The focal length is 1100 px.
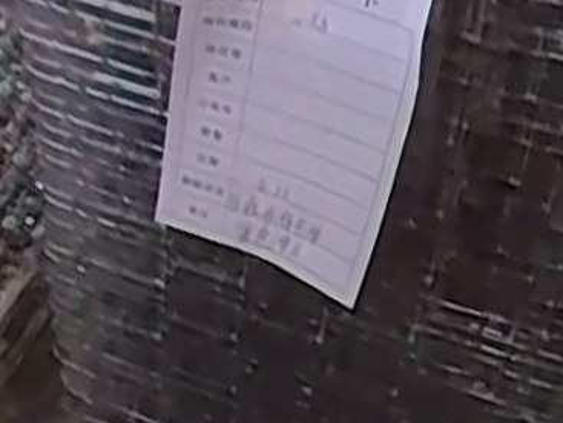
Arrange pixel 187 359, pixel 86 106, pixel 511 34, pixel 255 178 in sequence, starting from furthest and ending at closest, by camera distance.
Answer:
pixel 187 359
pixel 86 106
pixel 255 178
pixel 511 34

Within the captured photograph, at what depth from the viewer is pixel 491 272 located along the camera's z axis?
501 millimetres

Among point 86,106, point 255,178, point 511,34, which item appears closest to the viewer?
point 511,34

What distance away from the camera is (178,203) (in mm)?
498

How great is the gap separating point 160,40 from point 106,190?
0.112m

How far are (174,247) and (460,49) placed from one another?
0.698 ft

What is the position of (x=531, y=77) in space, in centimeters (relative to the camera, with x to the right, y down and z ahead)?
(9.8, -5.2, 43.1)

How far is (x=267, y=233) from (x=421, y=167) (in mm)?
74

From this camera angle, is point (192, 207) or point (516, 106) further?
point (192, 207)

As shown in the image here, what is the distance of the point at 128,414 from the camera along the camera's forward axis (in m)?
0.680

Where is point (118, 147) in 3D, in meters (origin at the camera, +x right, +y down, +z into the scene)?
(-0.081, -0.032, 0.549)

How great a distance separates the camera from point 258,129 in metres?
0.474

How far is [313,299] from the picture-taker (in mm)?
557

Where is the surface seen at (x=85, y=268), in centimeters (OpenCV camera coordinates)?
(-11.1, 3.3, 62.4)

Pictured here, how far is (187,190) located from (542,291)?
16.6 cm

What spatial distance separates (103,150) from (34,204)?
29.3 cm

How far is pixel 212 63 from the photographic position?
0.464 m

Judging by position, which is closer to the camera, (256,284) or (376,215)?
(376,215)

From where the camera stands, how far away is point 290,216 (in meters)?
0.483

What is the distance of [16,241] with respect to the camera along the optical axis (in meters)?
0.803

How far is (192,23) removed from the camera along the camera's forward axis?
0.449m

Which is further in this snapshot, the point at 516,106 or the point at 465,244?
the point at 465,244

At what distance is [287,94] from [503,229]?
11.3cm
